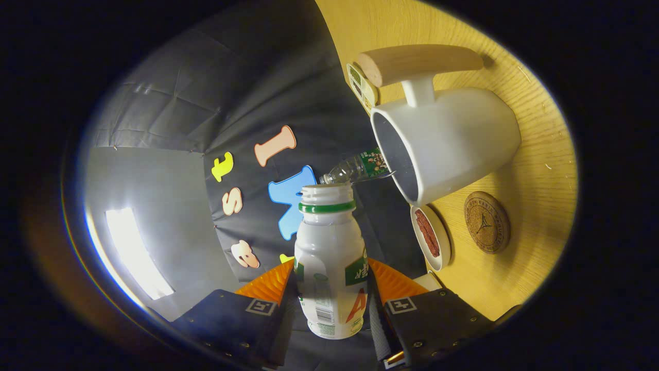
how far away is the spot at pixel column 252, row 83 from the camera in this shot
Answer:
77.2 cm
how far away is the spot at pixel column 231, row 228 from the camera in this shot
Answer:
94.3 cm
how far away is the spot at pixel column 257, row 158 from the camera in this shot
Answer:
88.6 cm
how far away is the cup @ column 453, row 150 from the camera in this shot
Answer:
6.3 cm
how far away is the spot at pixel column 362, row 190 from the camera in this shot
Answer:
69.4 cm
